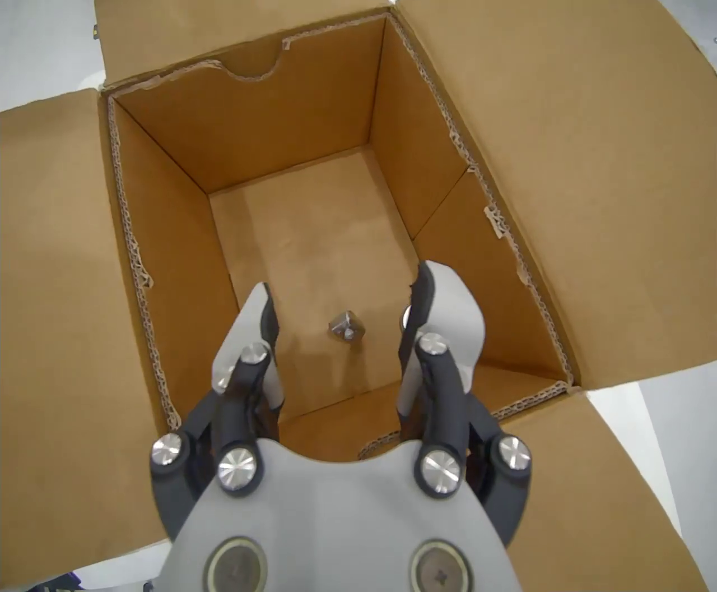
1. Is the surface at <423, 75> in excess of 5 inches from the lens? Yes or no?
yes
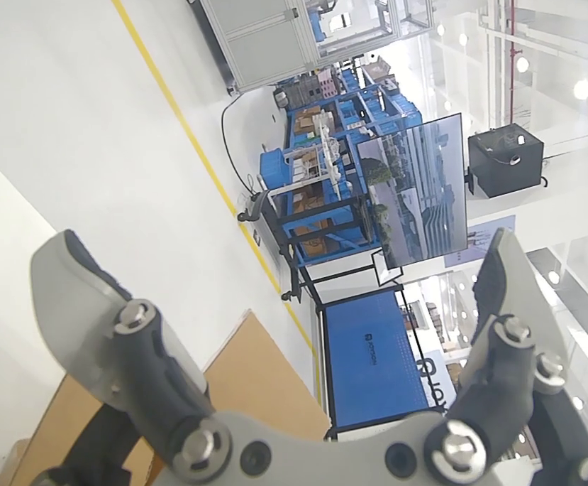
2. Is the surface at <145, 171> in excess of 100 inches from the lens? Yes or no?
no
